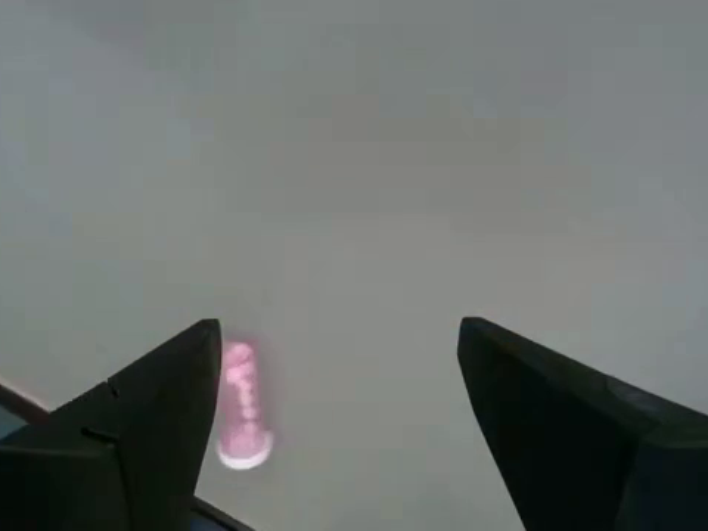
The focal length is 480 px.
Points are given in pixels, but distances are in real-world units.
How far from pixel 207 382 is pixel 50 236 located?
185mm

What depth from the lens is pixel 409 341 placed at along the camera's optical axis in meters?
0.22

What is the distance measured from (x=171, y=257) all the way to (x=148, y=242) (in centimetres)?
1.3

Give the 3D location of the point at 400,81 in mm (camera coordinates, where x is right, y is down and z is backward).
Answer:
(16, -65, -173)

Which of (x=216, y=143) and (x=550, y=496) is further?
(x=216, y=143)

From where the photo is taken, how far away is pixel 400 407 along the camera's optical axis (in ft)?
0.78

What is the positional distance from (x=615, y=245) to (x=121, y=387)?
0.18 metres

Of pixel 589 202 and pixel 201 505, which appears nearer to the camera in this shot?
pixel 589 202

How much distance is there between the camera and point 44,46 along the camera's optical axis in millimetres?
182

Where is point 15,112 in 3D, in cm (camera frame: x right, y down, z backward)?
(-14.9, -6.7, -19.6)

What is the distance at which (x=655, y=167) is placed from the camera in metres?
0.18

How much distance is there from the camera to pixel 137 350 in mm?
245

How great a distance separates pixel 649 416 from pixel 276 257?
6.38 inches

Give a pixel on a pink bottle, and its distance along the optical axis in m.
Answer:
(241, 406), 0.243 m

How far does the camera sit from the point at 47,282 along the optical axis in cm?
23.4

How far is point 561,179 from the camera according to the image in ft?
0.59

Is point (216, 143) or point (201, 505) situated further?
point (201, 505)

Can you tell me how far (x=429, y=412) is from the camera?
0.774 feet
